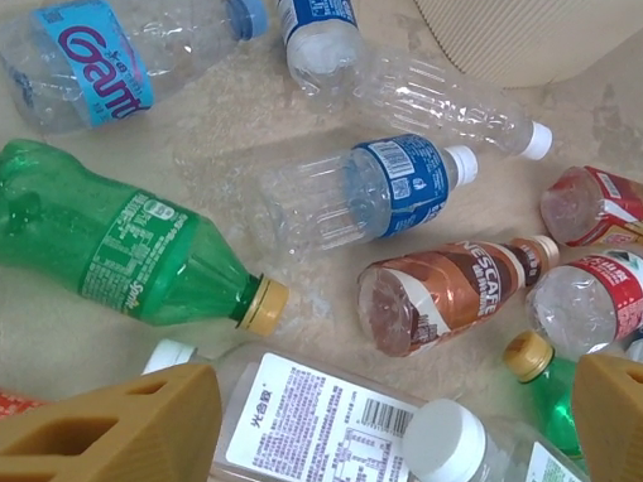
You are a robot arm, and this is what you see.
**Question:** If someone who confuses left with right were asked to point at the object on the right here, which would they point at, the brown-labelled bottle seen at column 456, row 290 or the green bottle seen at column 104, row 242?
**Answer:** the green bottle

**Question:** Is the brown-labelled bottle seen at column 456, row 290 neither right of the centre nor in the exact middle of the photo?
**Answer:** no

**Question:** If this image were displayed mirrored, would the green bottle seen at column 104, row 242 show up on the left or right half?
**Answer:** right

